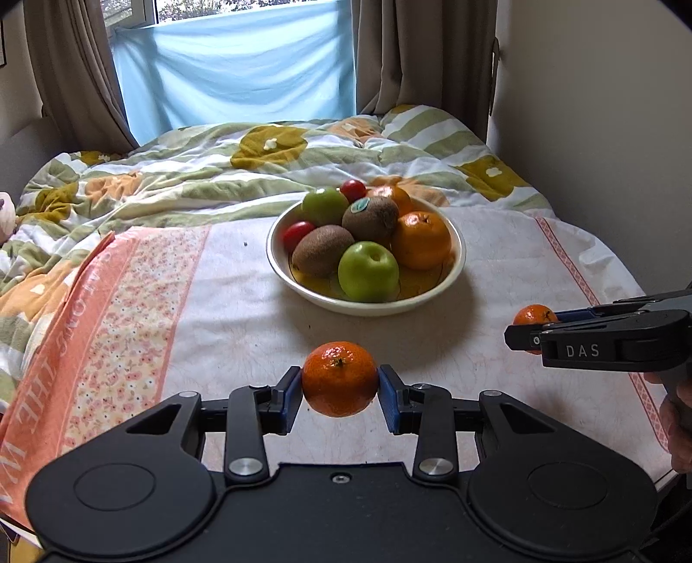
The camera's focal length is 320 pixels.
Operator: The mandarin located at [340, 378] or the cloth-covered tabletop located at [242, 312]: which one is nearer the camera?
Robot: the mandarin
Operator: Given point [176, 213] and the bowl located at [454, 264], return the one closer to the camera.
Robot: the bowl located at [454, 264]
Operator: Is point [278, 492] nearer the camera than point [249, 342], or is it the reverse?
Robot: point [278, 492]
